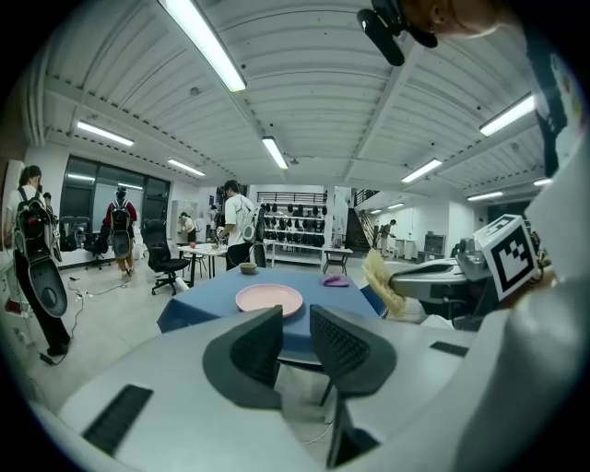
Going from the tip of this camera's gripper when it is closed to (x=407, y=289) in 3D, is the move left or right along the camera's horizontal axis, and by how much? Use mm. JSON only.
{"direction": "right", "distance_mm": 151}

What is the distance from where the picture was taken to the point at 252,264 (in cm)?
87.1

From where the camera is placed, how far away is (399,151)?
6.787 feet

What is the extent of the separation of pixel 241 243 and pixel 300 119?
2066 mm

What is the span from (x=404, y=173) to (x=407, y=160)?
588 mm

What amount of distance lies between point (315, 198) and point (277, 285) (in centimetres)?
405.4

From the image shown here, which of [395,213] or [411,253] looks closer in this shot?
[411,253]

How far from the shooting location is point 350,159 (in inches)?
102.85

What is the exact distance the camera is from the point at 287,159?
116.85 inches

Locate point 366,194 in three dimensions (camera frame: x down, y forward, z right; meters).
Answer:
(-1.507, 4.525, 2.605)

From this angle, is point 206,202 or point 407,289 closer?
point 407,289

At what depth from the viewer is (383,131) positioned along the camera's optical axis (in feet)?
5.534

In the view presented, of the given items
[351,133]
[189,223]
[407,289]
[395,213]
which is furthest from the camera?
[395,213]

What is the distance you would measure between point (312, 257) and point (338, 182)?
2.340 meters

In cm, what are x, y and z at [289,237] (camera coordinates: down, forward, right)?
(4.0, 391.4, -13.5)

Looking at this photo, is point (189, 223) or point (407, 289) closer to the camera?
point (407, 289)

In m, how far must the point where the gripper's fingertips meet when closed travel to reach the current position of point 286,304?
0.434

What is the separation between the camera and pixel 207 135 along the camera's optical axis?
2108mm

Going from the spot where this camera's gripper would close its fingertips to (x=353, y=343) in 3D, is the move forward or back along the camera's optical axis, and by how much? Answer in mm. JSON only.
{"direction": "back", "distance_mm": 51}

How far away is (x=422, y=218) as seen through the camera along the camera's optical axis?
334.3cm

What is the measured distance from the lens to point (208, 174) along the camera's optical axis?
3.647 m

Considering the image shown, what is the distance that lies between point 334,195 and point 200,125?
3568mm

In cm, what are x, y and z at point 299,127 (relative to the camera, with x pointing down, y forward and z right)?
(-184.4, 200.2, 9.2)

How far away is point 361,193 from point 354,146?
260.1 cm

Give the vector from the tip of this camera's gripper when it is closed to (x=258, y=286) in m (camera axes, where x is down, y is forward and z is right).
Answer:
(0.163, 0.457, -0.159)

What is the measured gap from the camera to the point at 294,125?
1961 millimetres

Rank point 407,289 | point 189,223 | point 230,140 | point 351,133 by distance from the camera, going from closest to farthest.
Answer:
point 407,289 → point 351,133 → point 230,140 → point 189,223
